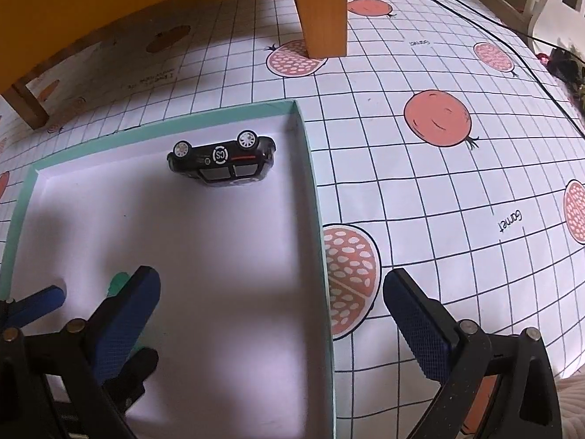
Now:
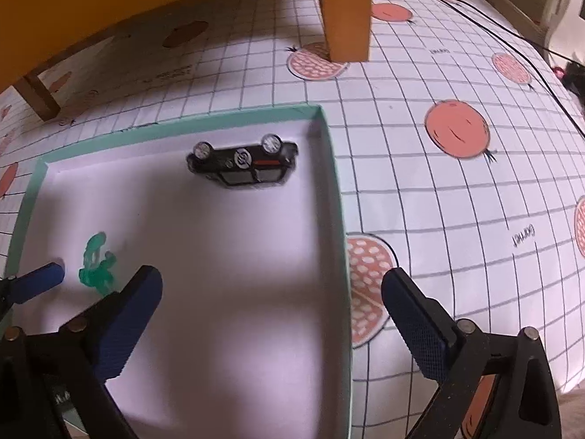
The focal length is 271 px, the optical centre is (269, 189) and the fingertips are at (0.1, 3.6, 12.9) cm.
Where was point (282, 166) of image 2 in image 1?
[259, 160]
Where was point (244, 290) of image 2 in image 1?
[228, 286]
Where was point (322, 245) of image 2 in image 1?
[301, 237]
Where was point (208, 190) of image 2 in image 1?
[190, 188]
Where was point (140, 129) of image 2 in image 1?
[125, 132]
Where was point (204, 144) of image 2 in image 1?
[183, 143]
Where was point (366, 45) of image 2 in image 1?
[343, 40]
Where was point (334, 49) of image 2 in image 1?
[311, 45]
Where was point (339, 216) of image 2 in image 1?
[315, 208]
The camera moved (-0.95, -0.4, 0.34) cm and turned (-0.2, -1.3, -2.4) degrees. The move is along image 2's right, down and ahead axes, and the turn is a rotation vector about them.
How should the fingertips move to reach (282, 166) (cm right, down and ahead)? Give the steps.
Same point in image 1: (259, 160)
Lens distortion: small
Corrected for the turn = (259, 160) rotated by (0.2, 1.3, 2.4) degrees = (266, 159)
Shift in x = 266 - 282 = -16 px
Pixels from centre = 266 - 269 = -3 px
Depth = (focal length * move right - pixels from centre * move ahead) / shift = (271 * (-0.95) - (-3) * 0.34) / (-16) = (-257.45 - (-1.02)) / (-16) = -256.43 / (-16) = 16.0 cm
Right of the camera = (x - centre x) * depth / focal length = (282 - 269) * 16.0 / 271 = 0.8 cm
Down from the camera = (y - centre y) * depth / focal length = (166 - 189) * 16.0 / 271 = -1.4 cm
From the fingertips = (right, down, depth) - fingertips = (0.8, -1.4, 16.0) - (0.1, 3.6, 12.9) = (0.7, -5.0, 3.1) cm
Between the fingers? no
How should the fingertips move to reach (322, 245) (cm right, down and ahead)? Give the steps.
Same point in image 1: (301, 237)
Lens distortion: small
Corrected for the turn = (301, 237) rotated by (0.2, 1.3, 2.4) degrees = (305, 238)
Shift in x = 305 - 322 = -17 px
Pixels from centre = 305 - 269 = 36 px
Depth = (focal length * move right - pixels from centre * move ahead) / shift = (271 * (-0.95) - 36 * 0.34) / (-17) = (-257.45 - 12.24) / (-17) = -269.69 / (-17) = 15.9 cm
Right of the camera = (x - centre x) * depth / focal length = (322 - 269) * 15.9 / 271 = 3.1 cm
Down from the camera = (y - centre y) * depth / focal length = (245 - 189) * 15.9 / 271 = 3.3 cm
From the fingertips = (right, down, depth) - fingertips = (3.1, 3.3, 15.9) - (0.1, 3.6, 12.9) = (3.0, -0.3, 3.0) cm
Between the fingers? no
